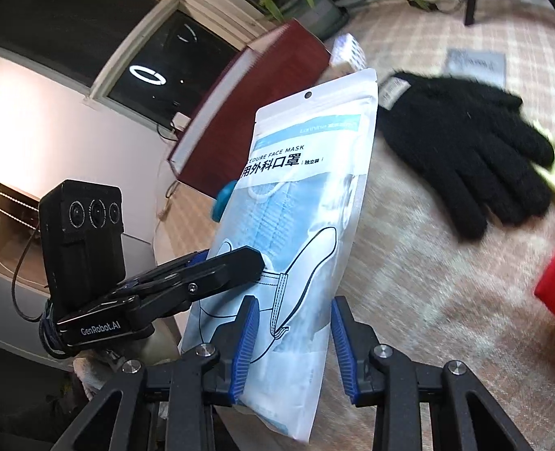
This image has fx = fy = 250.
Question: what depth is the spot at (457, 164) at
(Unit: meters)
Answer: about 0.146 m

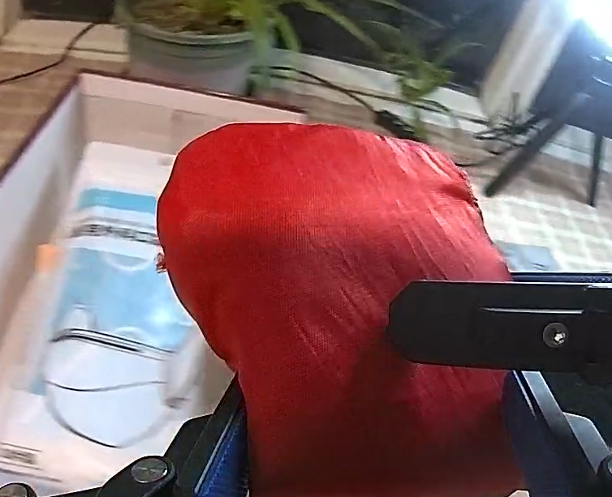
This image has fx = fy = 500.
Question: what depth is the spot at (436, 372) at
(Unit: meters)
Answer: about 0.105 m

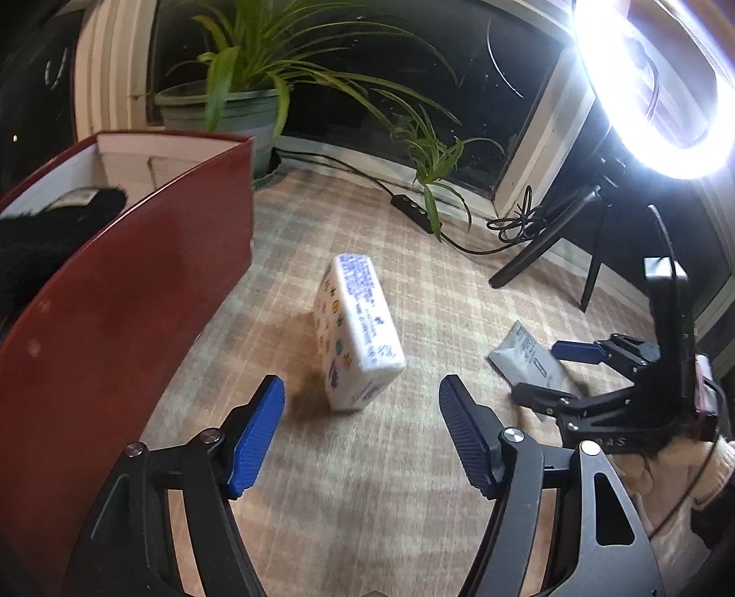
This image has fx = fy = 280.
Question: what depth is the spot at (505, 331) at
(Unit: meters)
Answer: about 0.231 m

